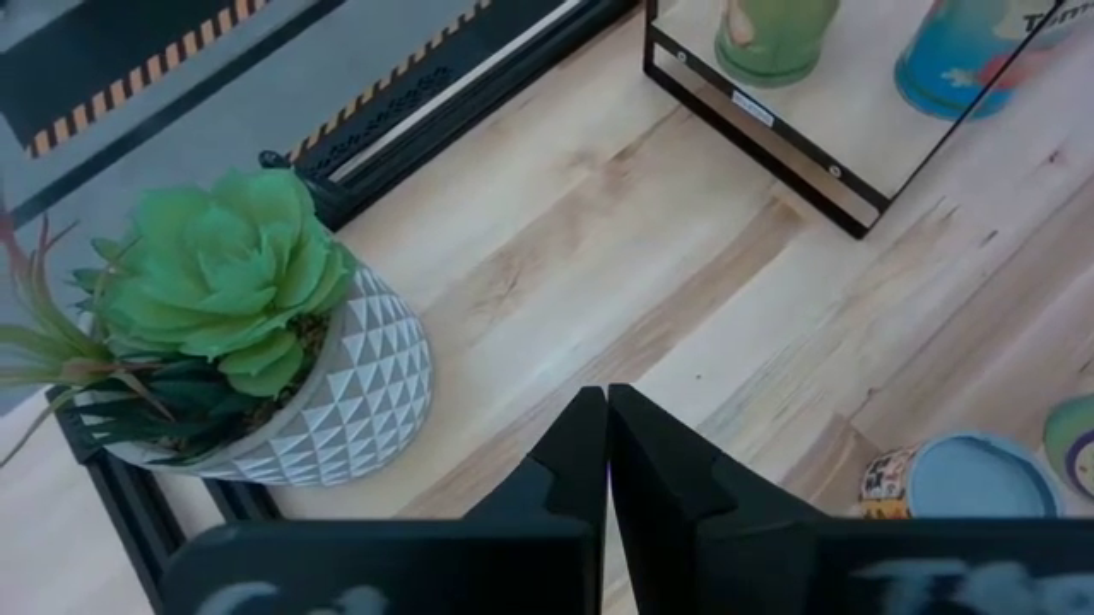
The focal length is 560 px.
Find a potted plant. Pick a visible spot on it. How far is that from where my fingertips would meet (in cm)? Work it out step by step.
Where the fingertips would meet: pixel (603, 410), depth: about 11.0 cm
Potted plant: pixel (241, 369), depth: about 20.4 cm
Forward = object depth - fingertip depth = 20.4 - 11.0 = 9.4 cm
Right of the fingertips: about -12.5 cm
Down from the fingertips: about 0.2 cm
Distance = sqrt(forward^2 + right^2 + down^2) = sqrt(9.4^2 + (-12.5)^2 + 0.2^2) = 15.6 cm
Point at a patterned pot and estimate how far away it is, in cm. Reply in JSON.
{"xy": [351, 419], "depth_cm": 26.4}
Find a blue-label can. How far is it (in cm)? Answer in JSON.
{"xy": [975, 31], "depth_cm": 28.7}
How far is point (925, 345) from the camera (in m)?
0.332
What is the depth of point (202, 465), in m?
0.219
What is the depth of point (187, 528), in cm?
34.1
